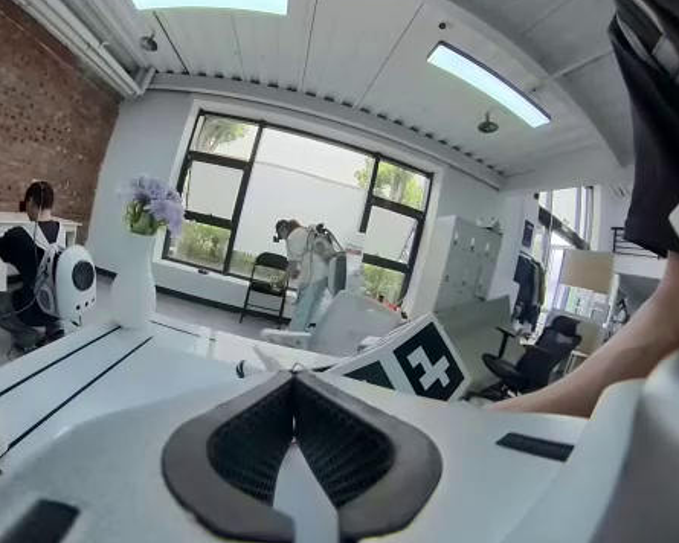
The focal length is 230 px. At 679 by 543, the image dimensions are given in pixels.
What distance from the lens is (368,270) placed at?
3.390 m

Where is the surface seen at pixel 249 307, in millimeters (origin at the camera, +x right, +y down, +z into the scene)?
(-1095, 458, 2681)

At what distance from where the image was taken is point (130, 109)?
6.073 feet

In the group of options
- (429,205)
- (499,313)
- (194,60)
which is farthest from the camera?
(429,205)

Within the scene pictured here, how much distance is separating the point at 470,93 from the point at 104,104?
420.6cm

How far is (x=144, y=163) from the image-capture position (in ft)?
6.802

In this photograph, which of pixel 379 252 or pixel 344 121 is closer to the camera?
pixel 344 121

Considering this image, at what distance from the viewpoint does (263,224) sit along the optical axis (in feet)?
9.504

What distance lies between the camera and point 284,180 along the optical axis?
289.3 cm

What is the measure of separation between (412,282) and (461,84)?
253.6 centimetres

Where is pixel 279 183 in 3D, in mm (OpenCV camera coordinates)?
(-773, -1185, 2882)

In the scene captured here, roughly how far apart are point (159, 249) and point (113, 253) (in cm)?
65.9

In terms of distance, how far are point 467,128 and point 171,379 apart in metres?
3.423

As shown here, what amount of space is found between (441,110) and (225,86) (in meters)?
2.604

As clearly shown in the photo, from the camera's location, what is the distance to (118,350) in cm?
28.3

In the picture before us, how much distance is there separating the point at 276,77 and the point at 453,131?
7.452ft

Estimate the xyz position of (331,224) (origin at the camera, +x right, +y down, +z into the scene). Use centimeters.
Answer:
(-9.5, -64.1, 314.4)

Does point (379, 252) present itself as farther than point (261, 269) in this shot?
Yes

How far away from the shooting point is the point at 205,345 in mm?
423

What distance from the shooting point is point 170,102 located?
2.026m

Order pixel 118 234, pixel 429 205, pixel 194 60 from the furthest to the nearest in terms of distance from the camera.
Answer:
pixel 429 205, pixel 118 234, pixel 194 60

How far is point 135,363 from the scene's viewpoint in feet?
0.914

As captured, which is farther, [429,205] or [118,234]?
[429,205]
